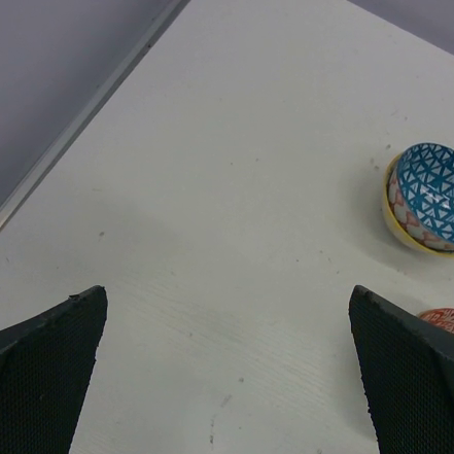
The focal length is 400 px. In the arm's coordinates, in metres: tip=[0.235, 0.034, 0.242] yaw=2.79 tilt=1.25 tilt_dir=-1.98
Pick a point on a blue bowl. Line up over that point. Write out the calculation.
Blue bowl: pixel (448, 194)
Spot straight below the gripper: (193, 376)
Error right in the picture ≈ 0.267 m
Error up in the picture ≈ 0.190 m
Picture right, in the arm's axes = (cos(yaw), sin(yaw)) = (cos(2.79), sin(2.79)) = (-0.939, 0.344)
Picture up, in the arm's axes = (-sin(yaw), cos(yaw)) = (-0.344, -0.939)
Move = error right × picture right + error up × picture up = 0.267 × (-0.939, 0.344) + 0.190 × (-0.344, -0.939) = (-0.316, -0.087) m
New position = tip + move = (0.235, 0.034) + (-0.316, -0.087) = (-0.081, -0.053) m
Length of the move = √((-0.316)² + (-0.087)²) = 0.328 m
Already lined up (within 0.02 m)? 0.328 ≥ 0.02, so no
